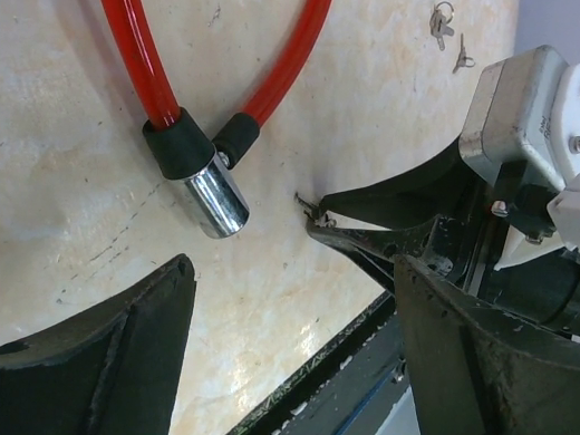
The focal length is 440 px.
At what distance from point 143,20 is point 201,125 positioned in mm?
62

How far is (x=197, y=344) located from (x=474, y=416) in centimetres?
17.0

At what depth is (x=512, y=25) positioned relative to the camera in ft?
1.972

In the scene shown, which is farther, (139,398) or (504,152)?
(504,152)

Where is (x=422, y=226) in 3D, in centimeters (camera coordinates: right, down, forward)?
(6.2, 0.4, 20.4)

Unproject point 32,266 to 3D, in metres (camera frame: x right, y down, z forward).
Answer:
(-0.092, 0.017, 0.155)

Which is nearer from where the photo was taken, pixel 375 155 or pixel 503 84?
pixel 503 84

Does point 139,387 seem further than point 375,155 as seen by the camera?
No

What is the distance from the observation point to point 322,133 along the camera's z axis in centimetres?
28.3

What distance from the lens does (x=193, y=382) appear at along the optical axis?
231 millimetres

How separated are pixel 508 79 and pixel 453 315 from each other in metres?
0.095

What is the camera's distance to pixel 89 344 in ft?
0.255

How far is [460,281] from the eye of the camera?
19.5 cm

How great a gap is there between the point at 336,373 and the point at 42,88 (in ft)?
0.973

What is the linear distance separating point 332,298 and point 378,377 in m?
0.144

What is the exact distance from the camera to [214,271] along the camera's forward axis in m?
0.228

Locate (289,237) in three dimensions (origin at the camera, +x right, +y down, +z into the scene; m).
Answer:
(0.000, 0.012, 0.275)

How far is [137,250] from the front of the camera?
189 millimetres

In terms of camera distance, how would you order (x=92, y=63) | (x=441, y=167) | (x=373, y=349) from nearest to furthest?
(x=92, y=63) < (x=441, y=167) < (x=373, y=349)

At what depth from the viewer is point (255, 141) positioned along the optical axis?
0.235 m

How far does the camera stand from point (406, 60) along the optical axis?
1.180 ft

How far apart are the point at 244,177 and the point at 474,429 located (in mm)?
173

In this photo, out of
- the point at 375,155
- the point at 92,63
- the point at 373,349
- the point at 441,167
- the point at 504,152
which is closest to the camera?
the point at 504,152
